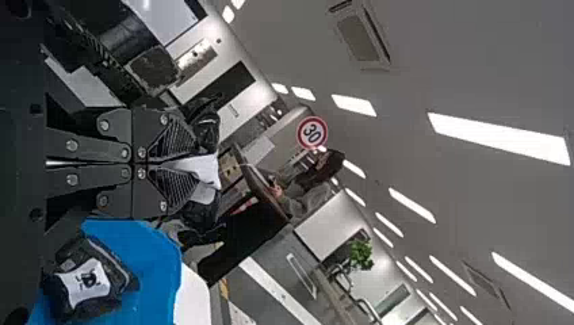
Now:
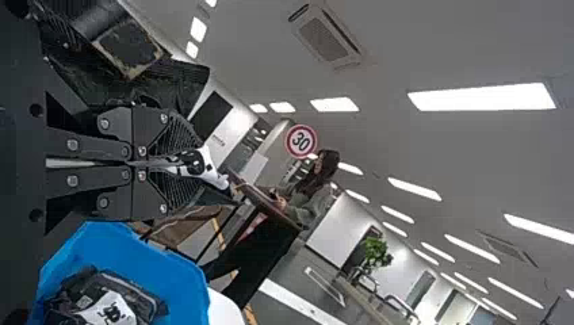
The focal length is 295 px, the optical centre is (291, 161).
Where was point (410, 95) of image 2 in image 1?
[430, 115]
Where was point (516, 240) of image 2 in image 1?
[496, 278]
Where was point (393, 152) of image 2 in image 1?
[400, 165]
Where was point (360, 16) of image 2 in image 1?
[401, 25]
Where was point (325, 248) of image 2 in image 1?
[311, 239]
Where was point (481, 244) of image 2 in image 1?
[462, 274]
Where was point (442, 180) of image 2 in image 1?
[441, 204]
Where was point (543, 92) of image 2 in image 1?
[562, 147]
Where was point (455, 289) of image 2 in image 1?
[427, 308]
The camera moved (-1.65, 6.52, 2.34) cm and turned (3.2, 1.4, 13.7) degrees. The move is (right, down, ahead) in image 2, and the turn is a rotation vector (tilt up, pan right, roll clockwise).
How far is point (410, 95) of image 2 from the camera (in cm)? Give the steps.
Match in image 1: (430, 115)
Lens distortion: small
Corrected for the turn = (430, 115) rotated by (-3.2, -1.4, -13.7) degrees = (407, 102)
Shift in y = 102 - 95 = 7 px, too small to triangulate
Depth: about 304.0 cm
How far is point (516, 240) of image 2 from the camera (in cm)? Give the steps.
Match in image 1: (496, 278)
Lens distortion: small
Corrected for the turn = (496, 278) rotated by (-3.2, -1.4, -13.7) degrees = (513, 243)
Shift in x = 513 - 516 = -3 px, too small to triangulate
Depth: about 459.6 cm
